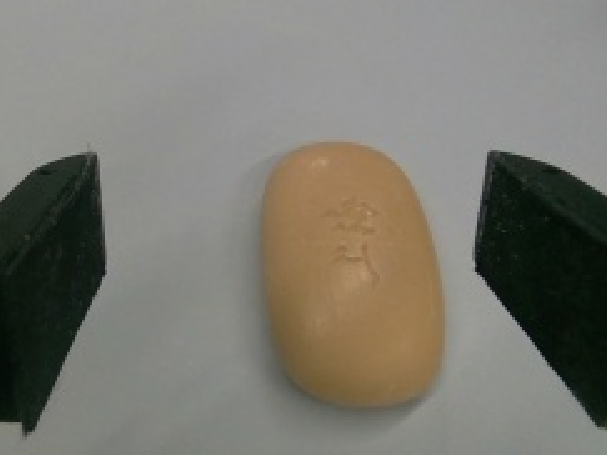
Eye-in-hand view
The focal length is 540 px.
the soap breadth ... 5.6 cm
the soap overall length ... 8.9 cm
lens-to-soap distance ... 16.6 cm
